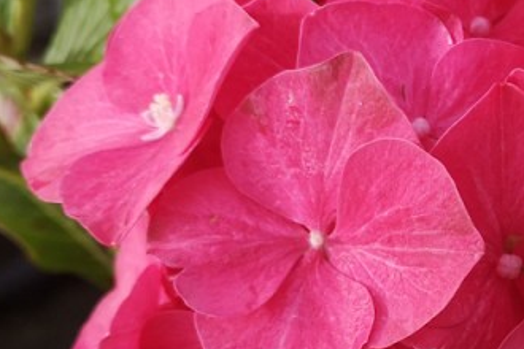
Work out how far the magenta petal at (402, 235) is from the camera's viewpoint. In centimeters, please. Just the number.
27.6
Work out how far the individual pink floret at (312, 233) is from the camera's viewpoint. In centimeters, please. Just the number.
28.3
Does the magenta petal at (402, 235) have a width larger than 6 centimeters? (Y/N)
N
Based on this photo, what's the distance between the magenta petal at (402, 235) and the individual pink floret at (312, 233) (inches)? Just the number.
0.6
